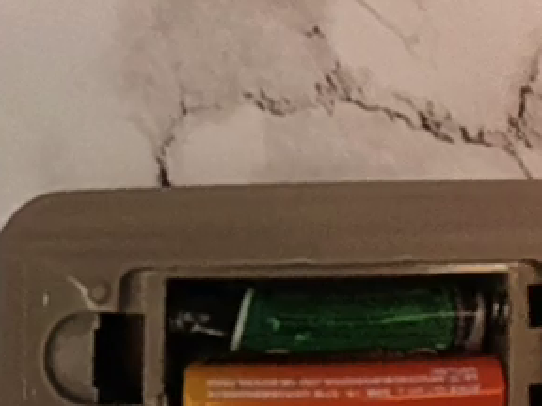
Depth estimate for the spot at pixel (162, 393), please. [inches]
2.9in

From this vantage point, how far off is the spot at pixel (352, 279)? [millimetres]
77mm

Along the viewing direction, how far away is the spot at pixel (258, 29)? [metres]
0.113m

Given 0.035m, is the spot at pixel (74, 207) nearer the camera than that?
no

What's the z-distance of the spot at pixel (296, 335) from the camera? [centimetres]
7.6cm

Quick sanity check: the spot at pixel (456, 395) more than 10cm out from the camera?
no

